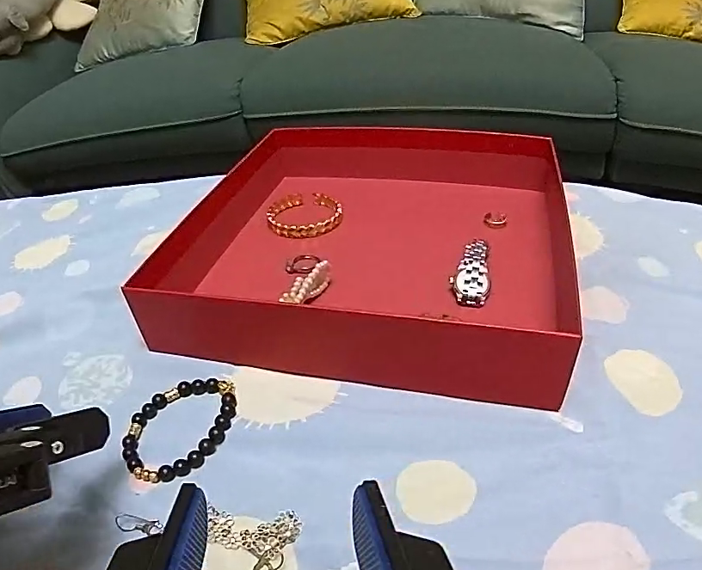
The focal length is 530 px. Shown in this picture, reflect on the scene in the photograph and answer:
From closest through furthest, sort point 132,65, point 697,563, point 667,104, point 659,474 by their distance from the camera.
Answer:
point 697,563 < point 659,474 < point 667,104 < point 132,65

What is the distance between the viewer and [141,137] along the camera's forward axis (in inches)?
40.73

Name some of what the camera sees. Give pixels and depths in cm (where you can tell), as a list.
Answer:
- teal sofa (450, 84): 88.2 cm
- gold bangle (305, 213)
- red box (355, 342): 25.3 cm
- silver chain (261, 536)
- silver watch (473, 273): 31.8 cm

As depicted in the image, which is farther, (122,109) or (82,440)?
(122,109)

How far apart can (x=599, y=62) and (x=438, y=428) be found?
0.92 meters

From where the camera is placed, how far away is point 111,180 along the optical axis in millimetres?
1165

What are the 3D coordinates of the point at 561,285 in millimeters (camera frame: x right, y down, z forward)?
(125, -3, 298)

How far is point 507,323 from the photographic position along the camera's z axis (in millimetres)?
299

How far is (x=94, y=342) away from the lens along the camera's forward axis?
12.55 inches

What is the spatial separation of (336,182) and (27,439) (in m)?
0.35

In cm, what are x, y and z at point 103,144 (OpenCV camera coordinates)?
(-53.5, -33.0, 106.0)

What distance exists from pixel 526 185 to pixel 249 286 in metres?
0.24

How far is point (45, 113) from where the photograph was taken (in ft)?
3.60

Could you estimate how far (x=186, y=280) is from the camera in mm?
338

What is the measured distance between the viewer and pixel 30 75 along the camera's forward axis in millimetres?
1215

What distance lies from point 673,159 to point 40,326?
995 millimetres

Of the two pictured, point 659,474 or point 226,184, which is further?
point 226,184

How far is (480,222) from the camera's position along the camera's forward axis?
38.9cm
